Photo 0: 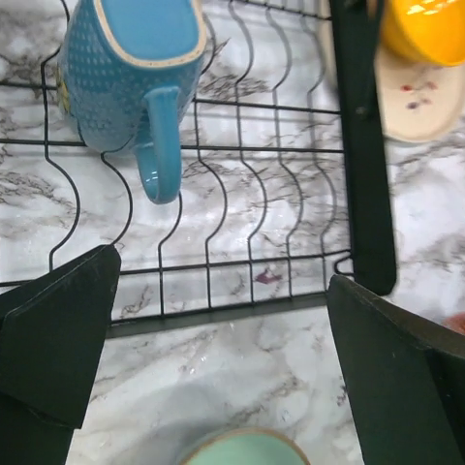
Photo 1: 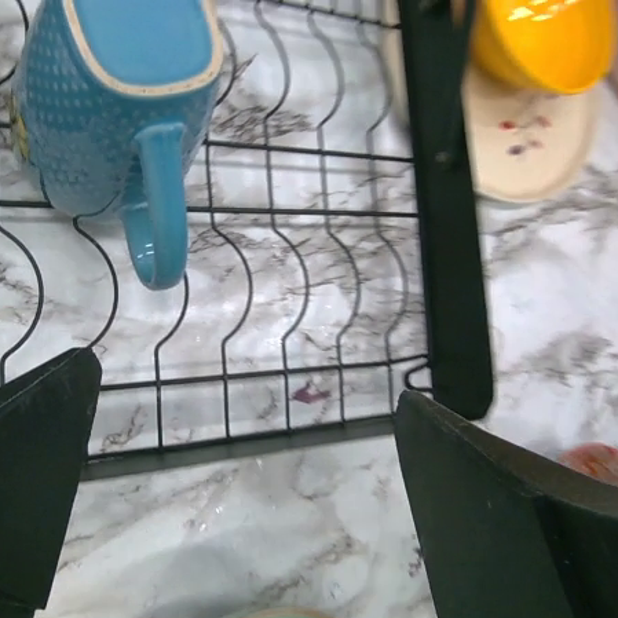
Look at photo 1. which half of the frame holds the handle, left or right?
Left.

